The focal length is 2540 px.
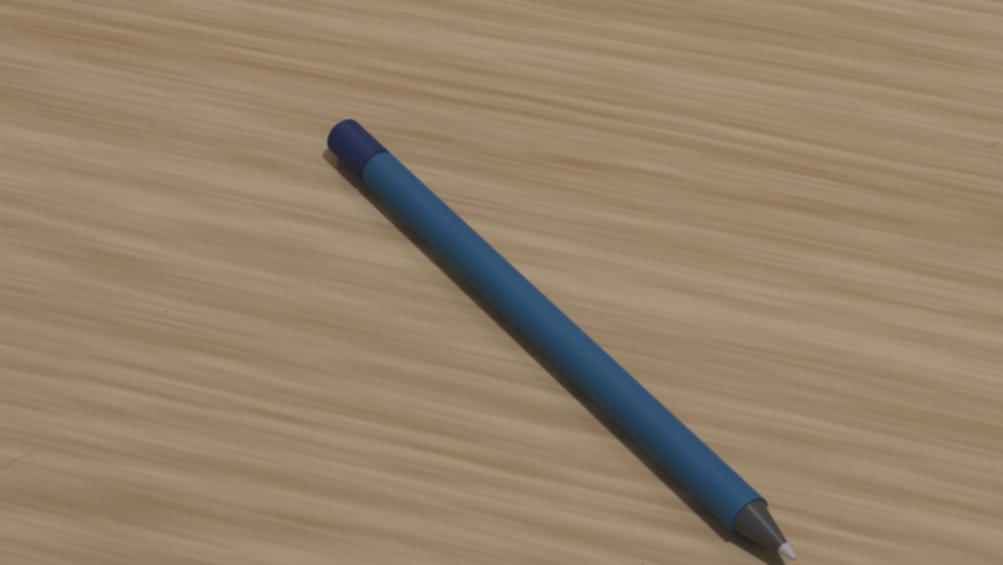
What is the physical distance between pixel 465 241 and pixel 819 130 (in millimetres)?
81

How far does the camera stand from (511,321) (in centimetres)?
46.5

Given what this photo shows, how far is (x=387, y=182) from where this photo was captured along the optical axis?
48.8 centimetres

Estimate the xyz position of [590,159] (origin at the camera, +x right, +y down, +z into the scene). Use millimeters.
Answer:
(18, -24, 502)

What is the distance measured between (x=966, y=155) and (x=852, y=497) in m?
0.095

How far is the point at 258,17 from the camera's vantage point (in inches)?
21.23

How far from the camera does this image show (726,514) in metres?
0.426

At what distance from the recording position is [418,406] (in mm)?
453

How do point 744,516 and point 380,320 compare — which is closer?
point 744,516

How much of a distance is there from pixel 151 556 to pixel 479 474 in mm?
58

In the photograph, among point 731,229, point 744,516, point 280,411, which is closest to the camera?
point 744,516

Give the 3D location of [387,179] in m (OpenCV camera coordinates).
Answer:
(-0.022, -0.020, 0.488)

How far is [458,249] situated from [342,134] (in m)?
0.041

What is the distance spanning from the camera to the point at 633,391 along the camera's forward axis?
444 millimetres

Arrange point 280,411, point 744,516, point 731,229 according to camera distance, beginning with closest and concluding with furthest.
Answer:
1. point 744,516
2. point 280,411
3. point 731,229

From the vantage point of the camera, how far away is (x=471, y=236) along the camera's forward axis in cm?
47.5

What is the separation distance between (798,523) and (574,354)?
0.051m

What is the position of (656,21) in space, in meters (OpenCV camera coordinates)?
(0.033, -0.055, 0.535)

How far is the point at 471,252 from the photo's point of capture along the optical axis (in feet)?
1.548

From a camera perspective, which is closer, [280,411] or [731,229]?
[280,411]

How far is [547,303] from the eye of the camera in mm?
461

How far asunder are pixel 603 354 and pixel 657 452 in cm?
2.3
